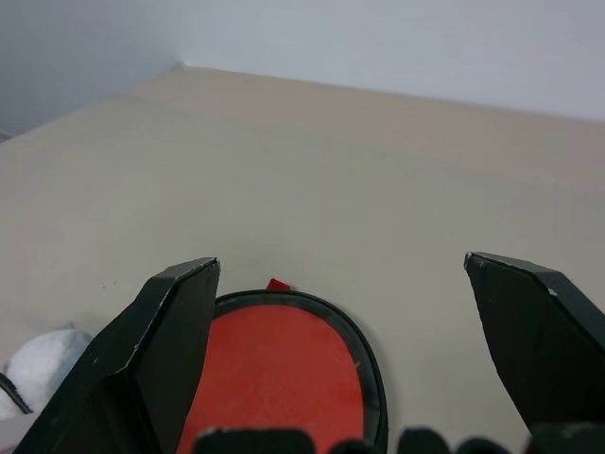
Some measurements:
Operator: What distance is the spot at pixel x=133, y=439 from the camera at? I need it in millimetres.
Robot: Maybe 61 mm.
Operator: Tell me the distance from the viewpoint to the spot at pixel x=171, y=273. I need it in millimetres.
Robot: About 80 mm from the camera.
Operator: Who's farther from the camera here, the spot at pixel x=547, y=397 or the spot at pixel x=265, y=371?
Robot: The spot at pixel x=265, y=371 is the farther one.
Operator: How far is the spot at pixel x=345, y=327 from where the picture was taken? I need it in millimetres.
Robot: Estimated at 254 mm.
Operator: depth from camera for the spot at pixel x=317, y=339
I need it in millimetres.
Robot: Maybe 252 mm.
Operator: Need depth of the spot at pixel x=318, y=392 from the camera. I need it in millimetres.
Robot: Maybe 225 mm.
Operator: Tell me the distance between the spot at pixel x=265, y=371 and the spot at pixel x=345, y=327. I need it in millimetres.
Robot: That's roughly 60 mm.
